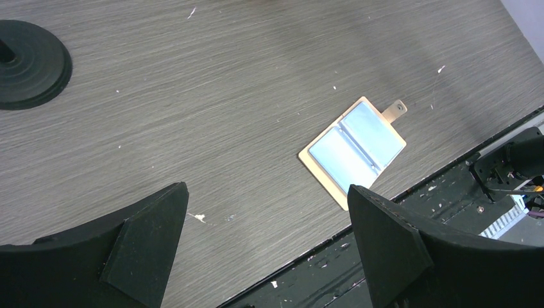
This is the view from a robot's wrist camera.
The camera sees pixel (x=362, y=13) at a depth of 0.493 m.
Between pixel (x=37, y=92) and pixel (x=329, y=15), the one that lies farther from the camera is pixel (x=329, y=15).
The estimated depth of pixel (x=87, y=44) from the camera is 0.350 m.
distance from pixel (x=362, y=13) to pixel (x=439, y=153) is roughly 0.278 m
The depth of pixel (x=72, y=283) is 0.063 m.
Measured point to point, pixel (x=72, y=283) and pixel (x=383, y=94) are 0.473 m apart.
